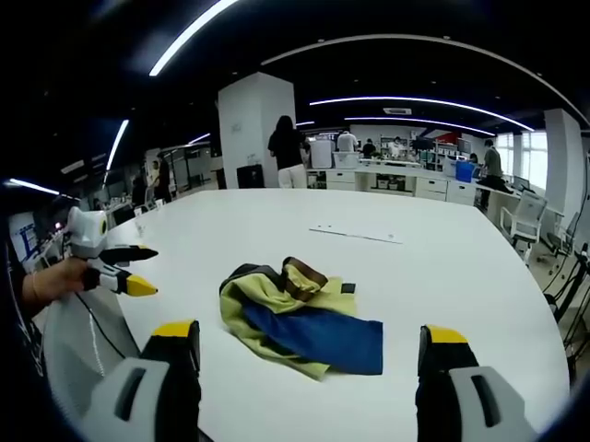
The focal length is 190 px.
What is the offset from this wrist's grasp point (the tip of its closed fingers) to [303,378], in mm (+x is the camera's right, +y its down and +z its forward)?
(-14, 124, 69)

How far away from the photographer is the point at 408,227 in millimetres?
596

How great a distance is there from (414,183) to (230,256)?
237.6 cm

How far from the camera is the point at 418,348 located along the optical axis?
0.210m

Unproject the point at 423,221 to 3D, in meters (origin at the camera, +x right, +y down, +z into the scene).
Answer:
(0.446, -0.053, 0.639)

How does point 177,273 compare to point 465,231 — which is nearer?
point 177,273

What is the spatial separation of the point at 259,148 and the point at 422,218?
2.654m

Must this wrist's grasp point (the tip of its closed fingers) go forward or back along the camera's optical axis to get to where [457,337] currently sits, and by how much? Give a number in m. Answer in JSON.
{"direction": "back", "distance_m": 0.060}

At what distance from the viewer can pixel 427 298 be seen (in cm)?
29.7

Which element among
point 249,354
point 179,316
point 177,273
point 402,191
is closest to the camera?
point 249,354

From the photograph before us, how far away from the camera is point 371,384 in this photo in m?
0.177

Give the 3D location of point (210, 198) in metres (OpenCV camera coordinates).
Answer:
(-0.727, -0.284, 1.345)

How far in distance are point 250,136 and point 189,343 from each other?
315.6 centimetres

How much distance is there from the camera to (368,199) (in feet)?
3.114

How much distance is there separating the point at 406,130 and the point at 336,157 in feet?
15.582

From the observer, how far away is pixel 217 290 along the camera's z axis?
367mm

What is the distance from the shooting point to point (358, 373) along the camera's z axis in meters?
0.195

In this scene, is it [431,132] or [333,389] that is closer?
[333,389]

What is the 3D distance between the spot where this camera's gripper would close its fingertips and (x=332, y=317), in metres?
0.171

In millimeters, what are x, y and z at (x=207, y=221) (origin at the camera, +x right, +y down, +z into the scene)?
(-448, -64, 811)

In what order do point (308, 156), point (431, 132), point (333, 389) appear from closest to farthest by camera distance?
point (333, 389)
point (308, 156)
point (431, 132)

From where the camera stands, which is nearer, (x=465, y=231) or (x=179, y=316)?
(x=179, y=316)

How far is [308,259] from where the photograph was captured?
1.537ft

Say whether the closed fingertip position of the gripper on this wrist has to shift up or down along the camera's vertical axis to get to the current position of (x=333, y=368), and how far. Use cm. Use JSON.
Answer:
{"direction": "down", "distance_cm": 11.7}

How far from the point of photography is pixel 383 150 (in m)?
5.265

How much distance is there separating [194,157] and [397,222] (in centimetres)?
646.4

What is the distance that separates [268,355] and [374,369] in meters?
0.144
